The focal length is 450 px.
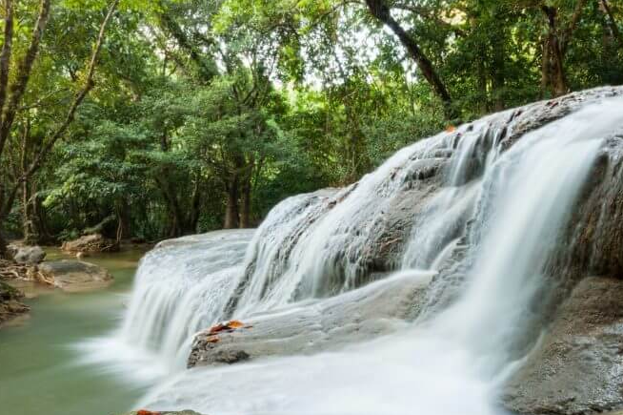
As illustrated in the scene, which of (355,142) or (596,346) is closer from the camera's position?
(596,346)

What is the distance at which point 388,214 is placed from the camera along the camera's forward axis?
189 inches

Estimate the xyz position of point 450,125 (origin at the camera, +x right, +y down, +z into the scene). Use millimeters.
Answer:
(3175, -1849, 10300)

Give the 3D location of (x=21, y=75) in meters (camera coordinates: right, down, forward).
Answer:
(-4.50, -2.02, 7.07)

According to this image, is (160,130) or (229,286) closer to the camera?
(229,286)

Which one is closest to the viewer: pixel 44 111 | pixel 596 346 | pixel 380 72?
pixel 596 346

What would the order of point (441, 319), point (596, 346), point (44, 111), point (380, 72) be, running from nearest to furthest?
point (596, 346)
point (441, 319)
point (44, 111)
point (380, 72)

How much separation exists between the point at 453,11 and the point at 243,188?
34.8 feet

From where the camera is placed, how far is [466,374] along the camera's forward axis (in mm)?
2787

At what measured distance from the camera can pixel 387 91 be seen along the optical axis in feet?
48.4

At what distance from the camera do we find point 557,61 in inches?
361

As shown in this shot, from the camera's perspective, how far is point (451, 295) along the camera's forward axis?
348 centimetres

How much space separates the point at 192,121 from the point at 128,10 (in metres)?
6.47

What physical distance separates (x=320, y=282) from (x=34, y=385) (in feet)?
11.4

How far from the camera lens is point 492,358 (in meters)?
2.86

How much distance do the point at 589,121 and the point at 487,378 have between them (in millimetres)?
2878

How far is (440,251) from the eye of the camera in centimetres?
413

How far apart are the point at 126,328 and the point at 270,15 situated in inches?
424

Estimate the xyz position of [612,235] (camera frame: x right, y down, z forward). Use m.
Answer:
(1.96, 0.19, 2.88)

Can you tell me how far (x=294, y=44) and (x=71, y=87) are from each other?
286 inches

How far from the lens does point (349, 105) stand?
14.8 metres

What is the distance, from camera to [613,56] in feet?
32.1

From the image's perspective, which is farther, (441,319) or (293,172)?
(293,172)
